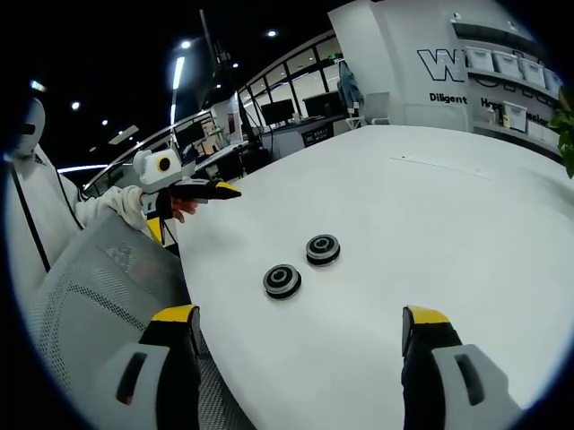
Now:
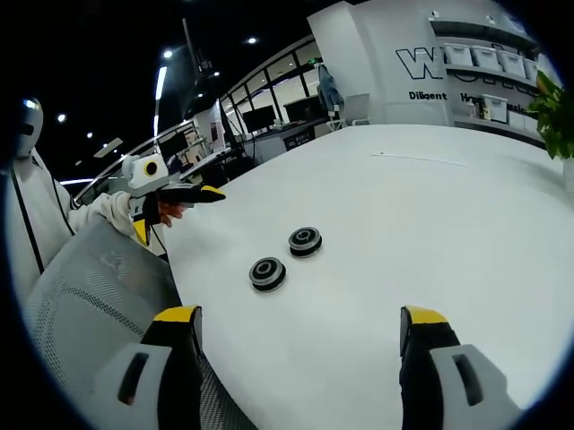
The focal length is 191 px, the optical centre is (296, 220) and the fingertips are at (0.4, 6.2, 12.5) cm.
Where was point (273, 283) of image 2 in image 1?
[288, 292]
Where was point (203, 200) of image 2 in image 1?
[217, 196]
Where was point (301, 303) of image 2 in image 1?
[314, 310]
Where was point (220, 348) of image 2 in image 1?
[226, 349]
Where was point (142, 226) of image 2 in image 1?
[155, 223]
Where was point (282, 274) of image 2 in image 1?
[297, 283]
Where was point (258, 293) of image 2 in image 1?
[272, 300]
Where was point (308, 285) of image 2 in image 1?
[323, 293]
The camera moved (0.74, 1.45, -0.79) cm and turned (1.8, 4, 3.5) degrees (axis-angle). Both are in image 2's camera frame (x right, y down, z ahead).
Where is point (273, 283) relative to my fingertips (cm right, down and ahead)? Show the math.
In image 1: (288, 292)
Lens distortion: small
With the camera's turn undone = (288, 292) rotated by (-1.8, -4, -3.5) degrees = (279, 300)
Parallax in y = 300 - 283 = 17 px
Pixels from centre = 300 - 220 = 80 px
Depth = (focal length * move down - pixels from centre * move ahead) / parallax = (191 * 1.45 - 80 * (-0.79)) / 17 = (276.95 - (-63.2)) / 17 = 340.15 / 17 = 20.0 cm
Right of the camera ≈ -2.4 cm
Down from the camera ≈ 6.9 cm
From the fingertips = (right, down, depth) - fingertips = (-2.4, 6.9, 20.0) - (0.4, 6.2, 12.5) = (-2.8, 0.7, 7.5) cm
Between the fingers? no
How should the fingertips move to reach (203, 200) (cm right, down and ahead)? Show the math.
In image 1: (217, 196)
Lens distortion: small
With the camera's turn undone = (217, 196) rotated by (-1.8, -4, -3.5) degrees = (200, 207)
Parallax in y = 207 - 200 = 7 px, too small to triangulate
Depth by eye ≈ 29.8 cm
Right of the camera ≈ -16.0 cm
Down from the camera ≈ -3.5 cm
From the fingertips = (right, down, depth) - fingertips = (-16.0, -3.5, 29.8) - (0.4, 6.2, 12.5) = (-16.4, -9.7, 17.3) cm
Between the fingers? no
